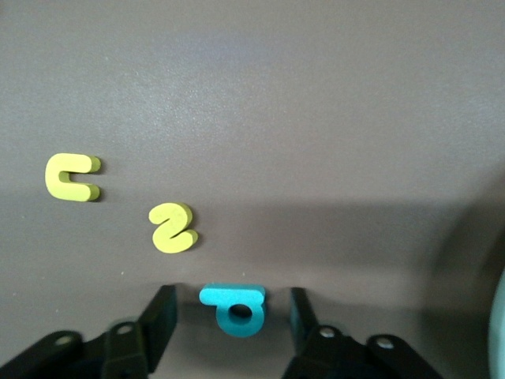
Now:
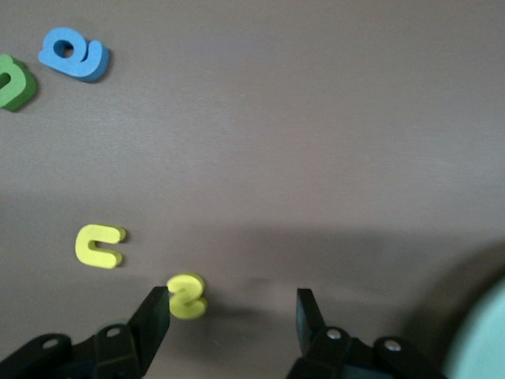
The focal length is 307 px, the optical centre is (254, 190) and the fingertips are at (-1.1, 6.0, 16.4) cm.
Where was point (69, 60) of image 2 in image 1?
out of view
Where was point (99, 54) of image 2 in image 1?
out of view
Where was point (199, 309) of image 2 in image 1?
[187, 241]
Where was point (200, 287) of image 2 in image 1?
[188, 218]
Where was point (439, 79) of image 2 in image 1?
out of view
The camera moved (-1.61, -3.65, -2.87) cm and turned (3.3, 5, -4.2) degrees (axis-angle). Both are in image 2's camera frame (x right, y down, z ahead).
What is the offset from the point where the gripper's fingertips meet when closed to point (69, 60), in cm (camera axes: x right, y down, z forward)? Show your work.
Match in image 1: out of view, so can't triangulate
Depth by eye: about 16.8 cm
Right of the camera: about -10.3 cm
Down from the camera: about -7.2 cm
Offset = (right, down, depth) - fingertips = (-10.3, -7.2, 16.8) - (-1.1, 6.0, 16.4) = (-9.2, -13.2, 0.4) cm
Is that point where the fingertips would close? no
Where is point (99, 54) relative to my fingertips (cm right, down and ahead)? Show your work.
Match in image 1: out of view, so can't triangulate
Depth by eye: about 16.8 cm
Right of the camera: about -8.6 cm
Down from the camera: about -7.6 cm
Offset = (right, down, depth) - fingertips = (-8.6, -7.6, 16.8) - (-1.1, 6.0, 16.4) = (-7.5, -13.6, 0.4) cm
Is that point where the fingertips would close? no
